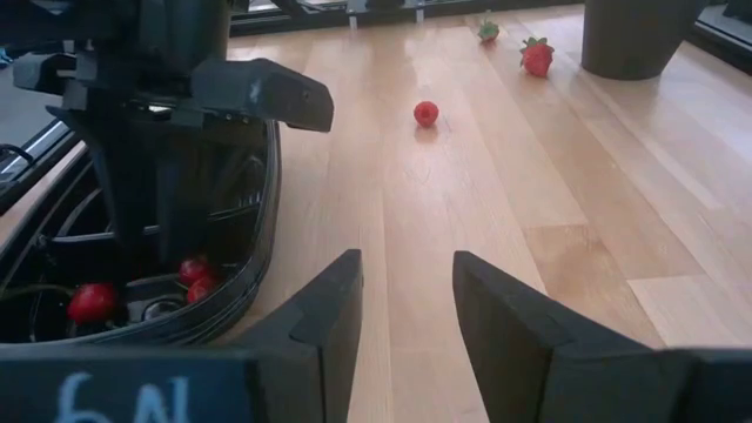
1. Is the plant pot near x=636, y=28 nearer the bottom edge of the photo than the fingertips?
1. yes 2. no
2
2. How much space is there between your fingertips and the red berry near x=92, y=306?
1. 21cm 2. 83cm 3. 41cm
1
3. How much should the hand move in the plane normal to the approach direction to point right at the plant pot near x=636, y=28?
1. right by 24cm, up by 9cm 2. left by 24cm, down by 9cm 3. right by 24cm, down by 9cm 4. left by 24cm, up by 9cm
1
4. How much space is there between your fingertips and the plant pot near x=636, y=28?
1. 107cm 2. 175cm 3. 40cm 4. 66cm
3
